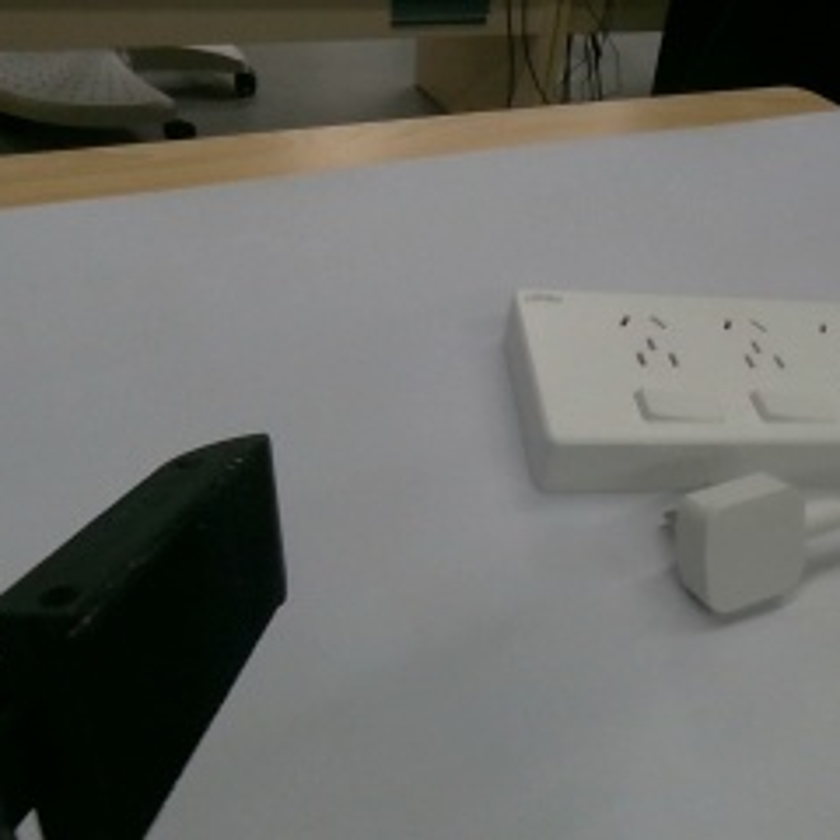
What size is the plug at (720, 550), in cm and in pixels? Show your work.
Physical size ≈ 4.0 cm
Edge pixels: (675, 564), (803, 525)
Apparent size = √((803 - 675)² + (564 - 525)²) = 134 px
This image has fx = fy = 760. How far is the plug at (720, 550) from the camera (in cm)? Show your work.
Depth = focal length × physical size / apparent size = 760 × 4.0 / 134 = 22.7 cm
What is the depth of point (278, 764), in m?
0.18
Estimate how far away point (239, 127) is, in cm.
183.7
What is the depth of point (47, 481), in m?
0.23
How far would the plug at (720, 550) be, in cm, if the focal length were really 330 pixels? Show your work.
Depth = focal length × physical size / apparent size = 330 × 4.0 / 134 = 9.9 cm
